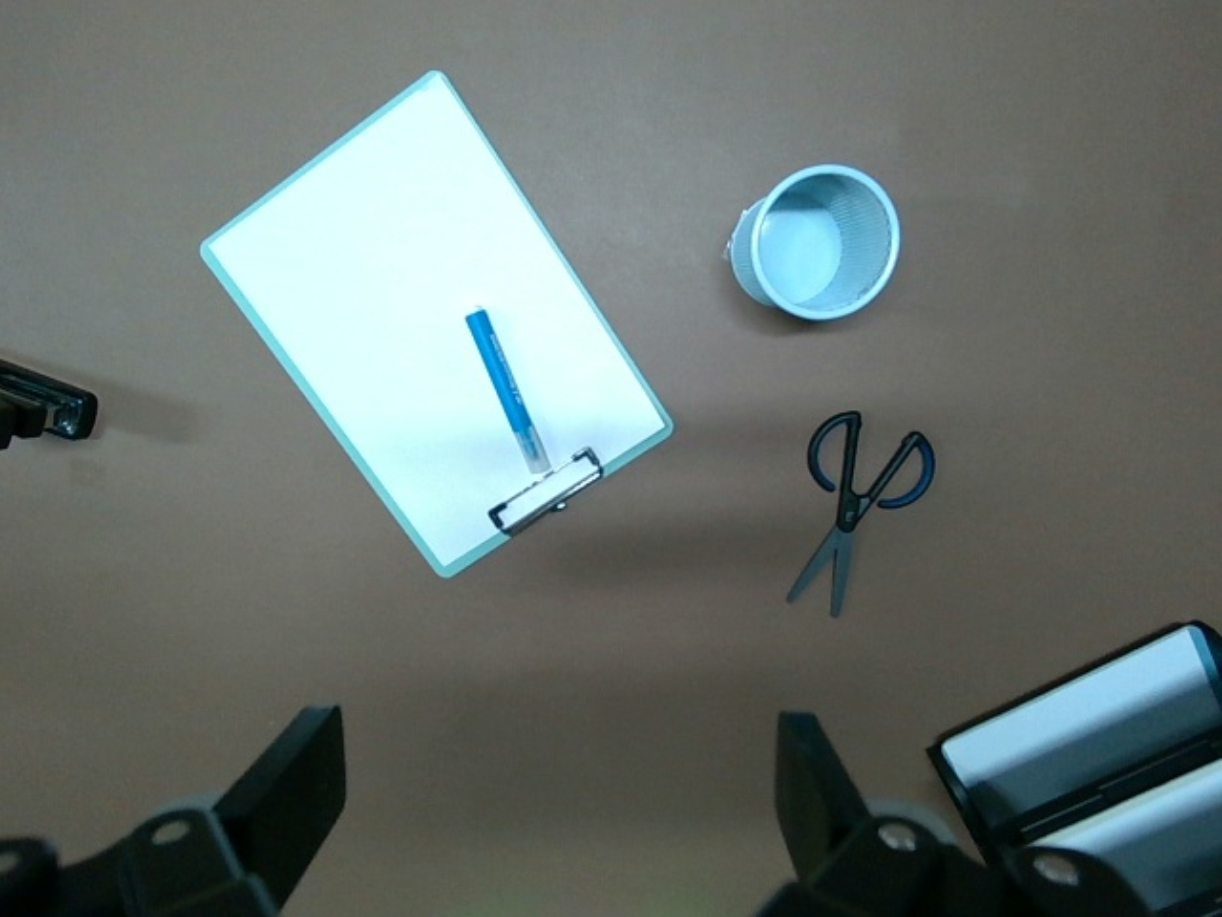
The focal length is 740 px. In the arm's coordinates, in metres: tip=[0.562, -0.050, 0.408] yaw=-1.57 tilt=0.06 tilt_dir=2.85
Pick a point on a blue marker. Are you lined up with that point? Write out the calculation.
Blue marker: pixel (482, 325)
Spot straight below the gripper: (605, 447)
Error right in the picture ~ -0.089 m
Error up in the picture ~ 0.093 m
Picture right, in the arm's axes = (cos(yaw), sin(yaw)) = (cos(-1.57), sin(-1.57)) = (0.001, -1.000)
Picture up, in the arm's axes = (-sin(yaw), cos(yaw)) = (1.000, 0.001)
Move = error right * picture right + error up * picture up = -0.089 * (0.001, -1.000) + 0.093 * (1.000, 0.001) = (0.093, 0.089) m
Target = tip + move = (0.562, -0.050) + (0.093, 0.089) = (0.655, 0.039) m
Length of the move = sqrt(0.093**2 + 0.089**2) = 0.129 m
Lined up (within 0.02 m)? 0.129 >= 0.02, so no
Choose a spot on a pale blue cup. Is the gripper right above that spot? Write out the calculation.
Pale blue cup: pixel (812, 253)
Spot straight below the gripper: (605, 447)
Error right in the picture ~ 0.150 m
Error up in the picture ~ 0.142 m
Picture right, in the arm's axes = (cos(yaw), sin(yaw)) = (cos(-1.57), sin(-1.57)) = (0.001, -1.000)
Picture up, in the arm's axes = (-sin(yaw), cos(yaw)) = (1.000, 0.001)
Move = error right * picture right + error up * picture up = 0.150 * (0.001, -1.000) + 0.142 * (1.000, 0.001) = (0.142, -0.150) m
Target = tip + move = (0.562, -0.050) + (0.142, -0.150) = (0.704, -0.200) m
Length of the move = sqrt(0.142**2 + (-0.150)**2) = 0.207 m
Lined up (within 0.02 m)? 0.207 >= 0.02, so no
